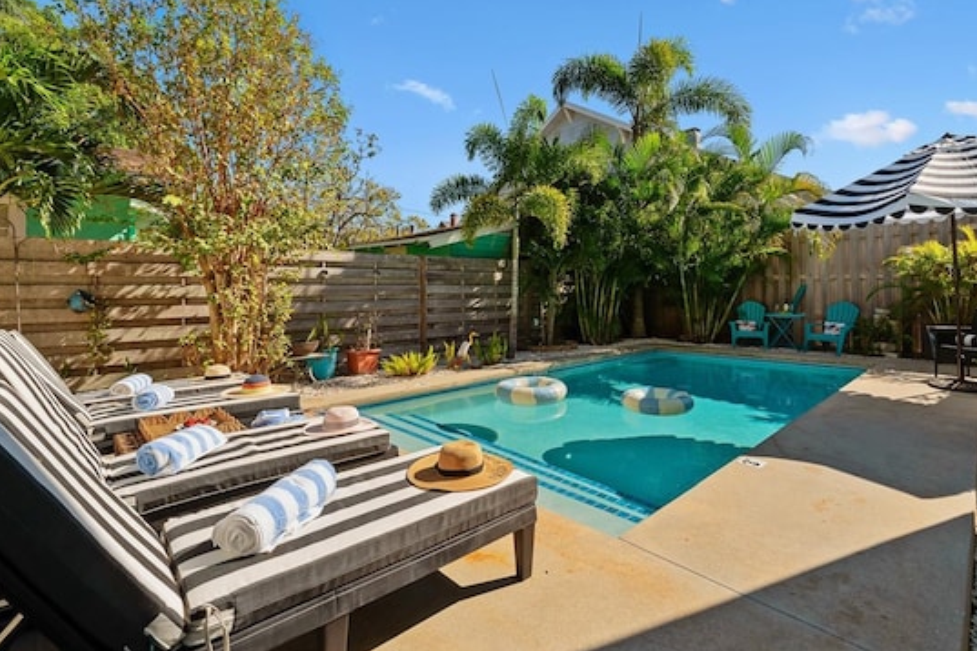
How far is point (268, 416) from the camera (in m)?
3.752
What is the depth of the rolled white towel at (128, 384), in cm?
446.9
